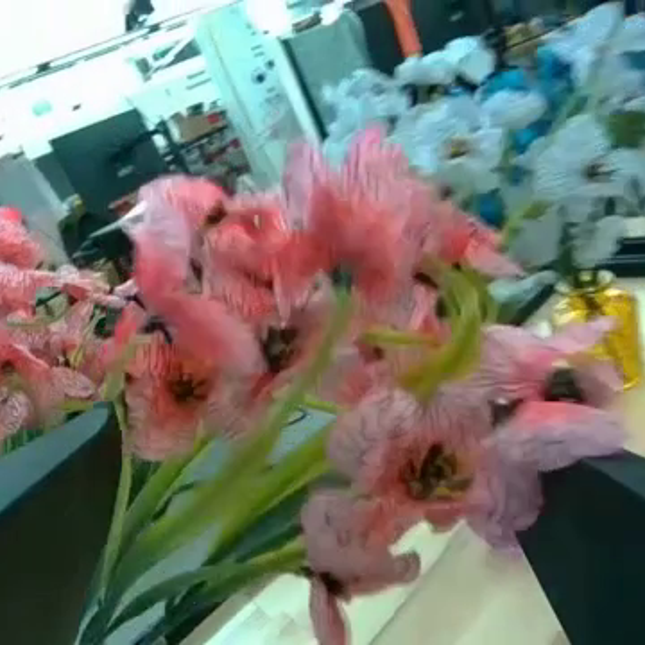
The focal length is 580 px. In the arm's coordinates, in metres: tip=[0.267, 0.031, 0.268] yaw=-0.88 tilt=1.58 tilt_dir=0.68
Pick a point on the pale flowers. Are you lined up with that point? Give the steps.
Pale flowers: at (464, 124)
Going straight down, the gripper lands: below the image
Gap right in the image ≈ 0.089 m
Gap up in the image ≈ 0.147 m
Image right, in the arm's axes = (cos(yaw), sin(yaw)) = (cos(-0.88), sin(-0.88)) = (0.637, -0.771)
Image up, in the arm's axes = (-sin(yaw), cos(yaw)) = (0.771, 0.637)
Move = gap right * image right + gap up * image up = 0.089 * (0.637, -0.771) + 0.147 * (0.771, 0.637) = (0.170, 0.025) m
New position = tip + move = (0.267, 0.031) + (0.170, 0.025) = (0.437, 0.056) m
Distance to move = sqrt(0.170^2 + 0.025^2) = 0.172 m
Lined up (within 0.02 m)? 0.172 >= 0.02, so no
